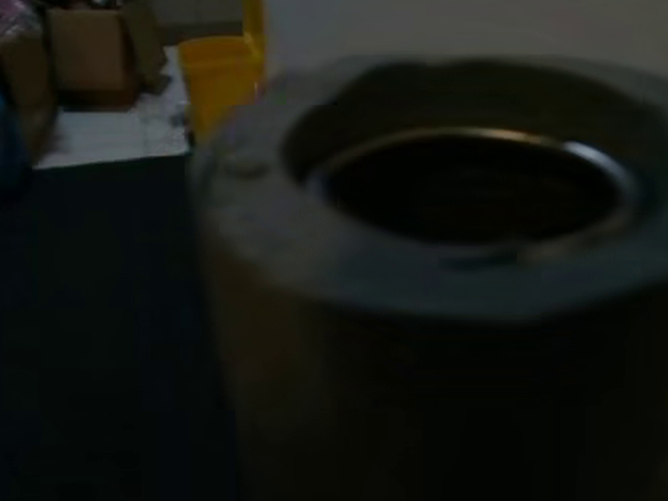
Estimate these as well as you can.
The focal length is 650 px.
(1) quick q: the spot at (427, 341) farther from cam than the spot at (128, 484)?
Solution: No.
(2) Depth of the spot at (107, 477) from the viewer?
Solution: 91.0 centimetres.
(3) Tell me how far it is between the spot at (427, 341) and the spot at (107, 477).
Solution: 91.4 centimetres.
